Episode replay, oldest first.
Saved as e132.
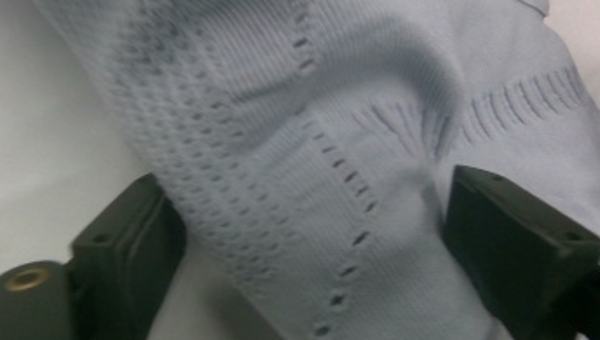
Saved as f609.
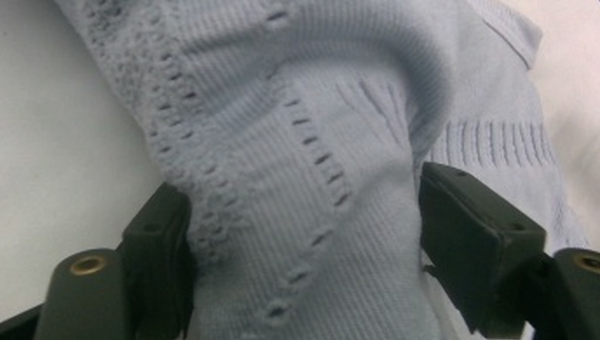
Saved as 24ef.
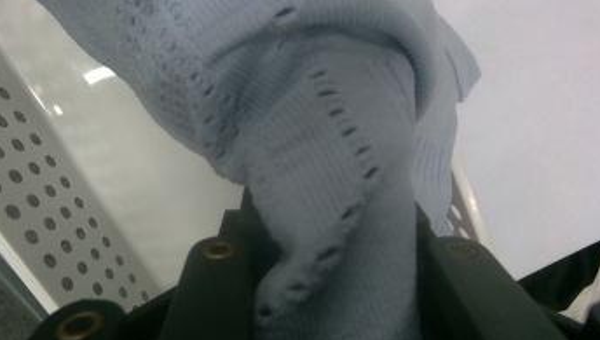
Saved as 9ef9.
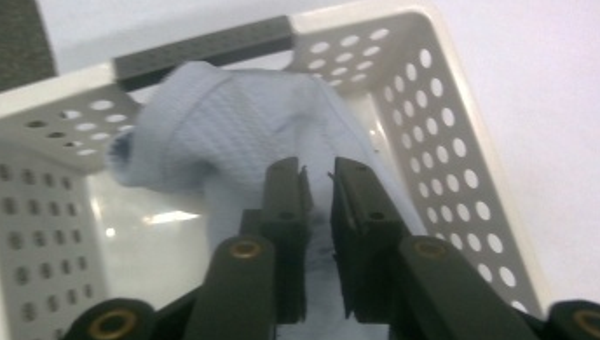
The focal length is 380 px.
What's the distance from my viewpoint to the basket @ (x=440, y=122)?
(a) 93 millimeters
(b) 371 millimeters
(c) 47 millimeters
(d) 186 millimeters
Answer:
(d) 186 millimeters
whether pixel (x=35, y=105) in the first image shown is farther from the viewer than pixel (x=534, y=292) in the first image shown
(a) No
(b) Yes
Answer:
(b) Yes
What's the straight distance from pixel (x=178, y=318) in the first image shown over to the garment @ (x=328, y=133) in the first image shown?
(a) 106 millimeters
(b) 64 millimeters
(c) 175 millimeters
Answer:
(b) 64 millimeters
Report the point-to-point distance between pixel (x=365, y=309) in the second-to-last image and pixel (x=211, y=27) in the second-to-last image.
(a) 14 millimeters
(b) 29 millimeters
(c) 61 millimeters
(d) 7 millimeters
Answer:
(c) 61 millimeters
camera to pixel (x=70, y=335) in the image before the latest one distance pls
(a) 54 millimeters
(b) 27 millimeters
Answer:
(a) 54 millimeters
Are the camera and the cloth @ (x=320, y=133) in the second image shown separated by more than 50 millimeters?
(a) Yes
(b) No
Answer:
(a) Yes
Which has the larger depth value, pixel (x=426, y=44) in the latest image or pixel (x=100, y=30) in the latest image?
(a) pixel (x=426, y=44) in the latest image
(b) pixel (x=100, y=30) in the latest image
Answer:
(b) pixel (x=100, y=30) in the latest image
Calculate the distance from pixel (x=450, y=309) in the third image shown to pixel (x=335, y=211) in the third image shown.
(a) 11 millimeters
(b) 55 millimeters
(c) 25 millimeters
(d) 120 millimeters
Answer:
(c) 25 millimeters
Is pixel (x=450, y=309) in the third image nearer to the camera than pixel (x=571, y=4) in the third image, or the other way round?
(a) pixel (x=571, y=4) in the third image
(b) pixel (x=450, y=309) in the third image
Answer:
(b) pixel (x=450, y=309) in the third image
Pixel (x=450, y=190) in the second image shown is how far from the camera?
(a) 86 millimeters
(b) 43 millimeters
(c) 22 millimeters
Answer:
(a) 86 millimeters
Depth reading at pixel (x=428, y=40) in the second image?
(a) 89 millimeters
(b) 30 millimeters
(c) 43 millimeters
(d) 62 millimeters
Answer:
(a) 89 millimeters
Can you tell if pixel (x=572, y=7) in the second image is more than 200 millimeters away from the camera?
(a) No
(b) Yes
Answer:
(b) Yes
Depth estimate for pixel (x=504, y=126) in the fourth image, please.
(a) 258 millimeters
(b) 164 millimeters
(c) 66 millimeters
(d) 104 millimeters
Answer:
(a) 258 millimeters
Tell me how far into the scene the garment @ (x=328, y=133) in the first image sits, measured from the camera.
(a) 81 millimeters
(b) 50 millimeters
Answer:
(a) 81 millimeters
